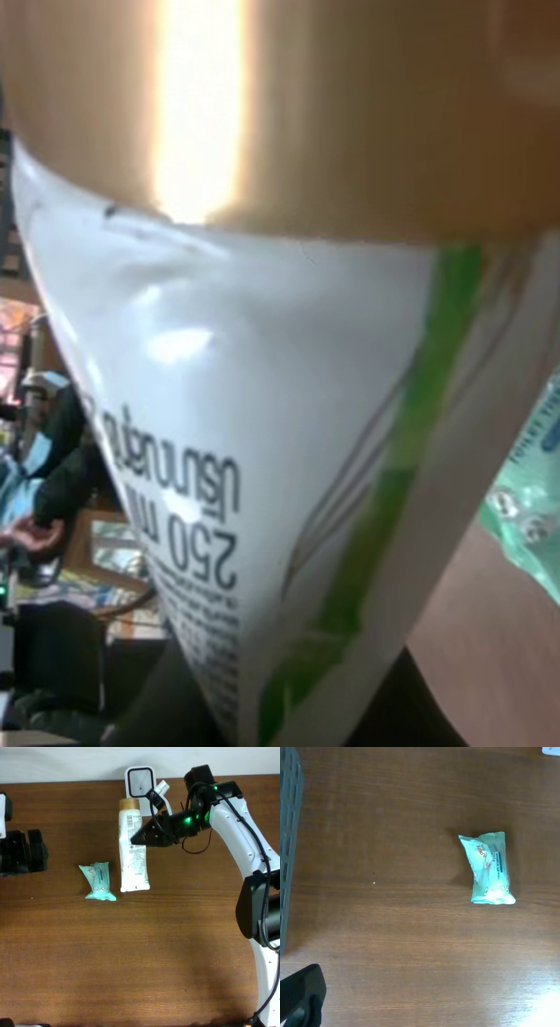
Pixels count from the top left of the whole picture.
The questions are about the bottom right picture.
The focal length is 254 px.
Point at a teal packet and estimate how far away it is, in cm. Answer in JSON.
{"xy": [489, 870], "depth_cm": 39.6}
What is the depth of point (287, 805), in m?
0.342
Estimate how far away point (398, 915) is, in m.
0.418
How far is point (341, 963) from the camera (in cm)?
40.3
